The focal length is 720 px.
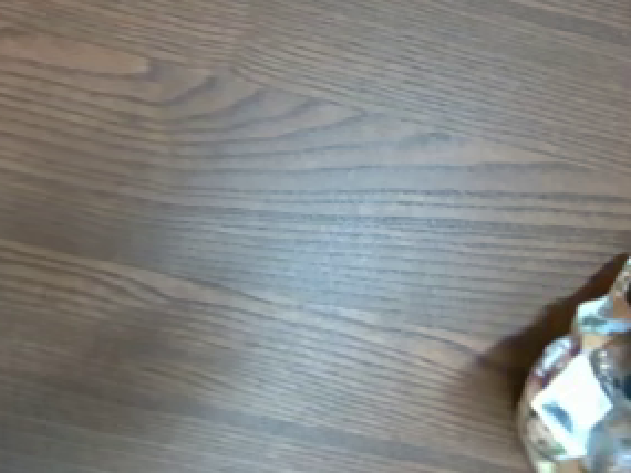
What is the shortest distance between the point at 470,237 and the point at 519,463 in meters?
0.143

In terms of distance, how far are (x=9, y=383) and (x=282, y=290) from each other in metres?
0.167

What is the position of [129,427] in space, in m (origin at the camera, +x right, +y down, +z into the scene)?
(-0.109, 0.112, 0.411)

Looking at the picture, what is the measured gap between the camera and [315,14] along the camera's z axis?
1.446ft

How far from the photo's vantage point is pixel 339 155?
1.442 ft

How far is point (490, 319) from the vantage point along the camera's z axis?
451mm

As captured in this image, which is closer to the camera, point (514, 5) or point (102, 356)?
point (102, 356)

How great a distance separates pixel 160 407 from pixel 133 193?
5.00 inches

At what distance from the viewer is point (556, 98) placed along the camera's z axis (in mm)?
465

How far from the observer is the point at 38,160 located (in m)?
0.409

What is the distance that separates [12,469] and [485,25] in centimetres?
39.1

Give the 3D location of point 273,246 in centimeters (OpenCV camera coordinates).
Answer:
(-2.6, 0.6, 43.0)

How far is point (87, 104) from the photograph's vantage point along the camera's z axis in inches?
16.34

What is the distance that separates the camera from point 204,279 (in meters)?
0.422

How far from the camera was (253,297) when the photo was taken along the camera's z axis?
0.427 meters

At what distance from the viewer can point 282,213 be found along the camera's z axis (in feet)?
1.417

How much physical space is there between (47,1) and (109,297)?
7.00 inches

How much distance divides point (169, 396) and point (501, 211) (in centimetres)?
23.2

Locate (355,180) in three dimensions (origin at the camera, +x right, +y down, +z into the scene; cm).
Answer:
(2.3, -3.4, 44.0)

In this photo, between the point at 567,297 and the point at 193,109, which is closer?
the point at 193,109
